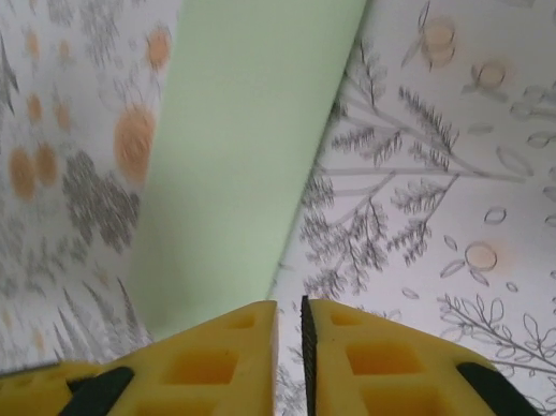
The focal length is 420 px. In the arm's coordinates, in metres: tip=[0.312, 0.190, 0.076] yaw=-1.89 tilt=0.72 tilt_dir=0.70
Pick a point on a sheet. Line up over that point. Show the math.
Sheet: at (462, 217)
Spot straight below the gripper: (401, 248)
Offset right in the picture ≈ 0.020 m
Offset up in the picture ≈ 0.013 m
Picture right, in the arm's axes = (cos(yaw), sin(yaw)) = (cos(-1.89), sin(-1.89)) = (-0.314, -0.949)
Picture up, in the arm's axes = (-sin(yaw), cos(yaw)) = (0.949, -0.314)
Move = offset right · picture right + offset up · picture up = 0.020 · (-0.314, -0.949) + 0.013 · (0.949, -0.314) = (0.006, -0.023) m
Target = tip + move = (0.312, 0.190) + (0.006, -0.023) = (0.318, 0.167) m
Distance to move = √(0.006² + (-0.023)²) = 0.024 m
Lined up already (within 0.02 m)? 0.024 ≥ 0.02, so no
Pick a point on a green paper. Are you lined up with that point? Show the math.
Green paper: at (266, 29)
Spot straight below the gripper: (401, 248)
Offset right in the picture ≈ -0.054 m
Offset up in the picture ≈ 0.080 m
Picture right, in the arm's axes = (cos(yaw), sin(yaw)) = (cos(-1.89), sin(-1.89)) = (-0.314, -0.949)
Picture up, in the arm's axes = (-sin(yaw), cos(yaw)) = (0.949, -0.314)
Move = offset right · picture right + offset up · picture up = -0.054 · (-0.314, -0.949) + 0.080 · (0.949, -0.314) = (0.093, 0.026) m
Target = tip + move = (0.312, 0.190) + (0.093, 0.026) = (0.405, 0.216) m
Distance to move = √(0.093² + 0.026²) = 0.097 m
Lined up (within 0.02 m)? 0.097 ≥ 0.02, so no
